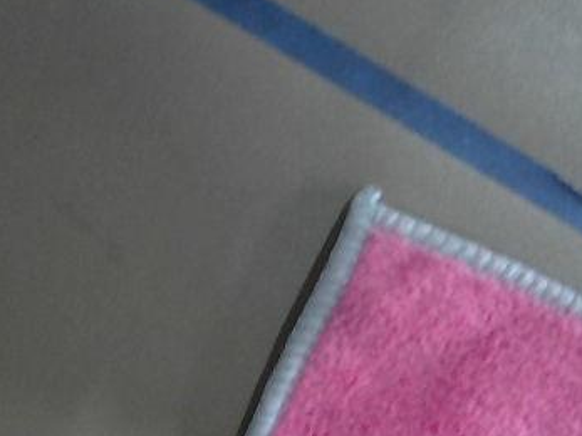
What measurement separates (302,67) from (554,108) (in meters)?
0.07

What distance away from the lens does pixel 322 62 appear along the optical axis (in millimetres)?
199

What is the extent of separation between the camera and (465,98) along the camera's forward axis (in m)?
0.21

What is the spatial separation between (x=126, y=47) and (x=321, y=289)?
76 mm

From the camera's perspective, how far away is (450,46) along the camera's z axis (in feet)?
0.67

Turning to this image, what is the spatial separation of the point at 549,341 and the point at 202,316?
9.1 centimetres

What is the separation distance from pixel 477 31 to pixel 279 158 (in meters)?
0.06

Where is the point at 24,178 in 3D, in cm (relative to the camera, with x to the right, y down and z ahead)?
(-6.4, -0.9, 18.4)

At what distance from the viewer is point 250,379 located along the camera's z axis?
0.635ft

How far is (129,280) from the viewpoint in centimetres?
18.8

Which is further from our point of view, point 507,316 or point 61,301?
point 507,316

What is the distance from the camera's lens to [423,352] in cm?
20.1

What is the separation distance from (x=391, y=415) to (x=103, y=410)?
0.235 ft

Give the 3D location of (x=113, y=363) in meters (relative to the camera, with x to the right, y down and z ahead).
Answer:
(-0.043, 0.035, 0.187)

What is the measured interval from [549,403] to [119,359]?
111 mm

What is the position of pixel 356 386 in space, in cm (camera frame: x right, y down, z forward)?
(1.6, 4.2, 19.7)

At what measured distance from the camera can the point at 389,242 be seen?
0.652 ft

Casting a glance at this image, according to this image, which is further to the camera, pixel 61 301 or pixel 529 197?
pixel 529 197

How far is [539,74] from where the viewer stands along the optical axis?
21.0 cm

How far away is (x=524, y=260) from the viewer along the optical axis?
8.20 inches
